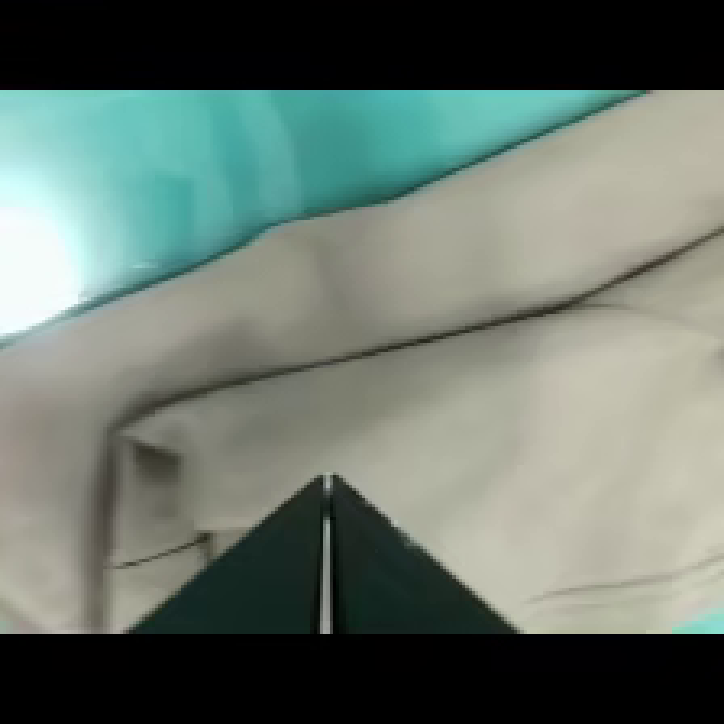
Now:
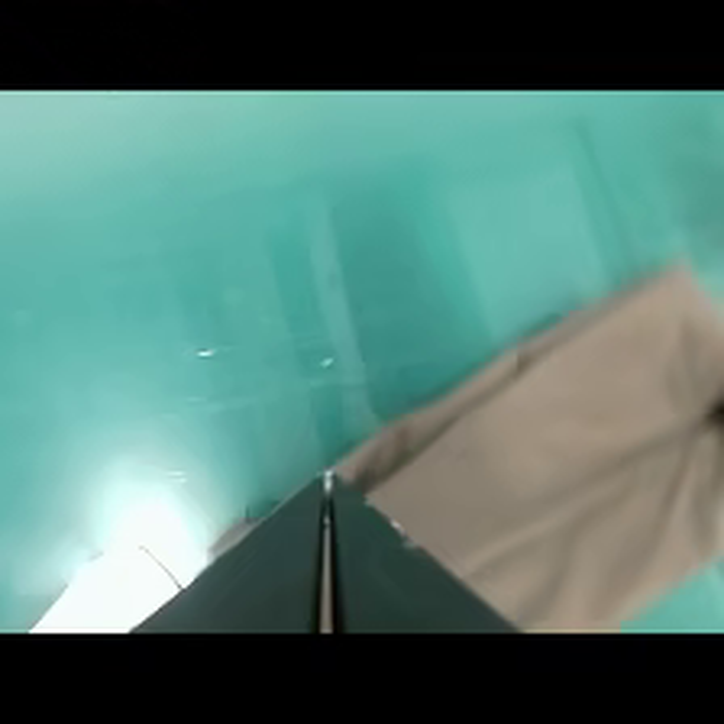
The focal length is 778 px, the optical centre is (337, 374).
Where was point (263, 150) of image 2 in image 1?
out of view
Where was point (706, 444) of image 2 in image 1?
out of view
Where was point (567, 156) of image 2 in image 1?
out of view
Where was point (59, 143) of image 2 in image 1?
out of view
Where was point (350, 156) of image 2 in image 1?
out of view
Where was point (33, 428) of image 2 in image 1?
out of view
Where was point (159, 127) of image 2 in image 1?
out of view
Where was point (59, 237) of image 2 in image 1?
out of view
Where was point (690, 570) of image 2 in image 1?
out of view
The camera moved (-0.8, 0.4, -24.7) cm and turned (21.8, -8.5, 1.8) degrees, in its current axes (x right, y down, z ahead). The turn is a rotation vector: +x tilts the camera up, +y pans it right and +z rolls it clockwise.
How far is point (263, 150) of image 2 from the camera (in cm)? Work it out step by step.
Same point in image 1: out of view, so can't triangulate
Estimated depth ≈ 52.0 cm
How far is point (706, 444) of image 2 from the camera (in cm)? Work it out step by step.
Same point in image 1: out of view, so can't triangulate
Estimated depth ≈ 48.6 cm
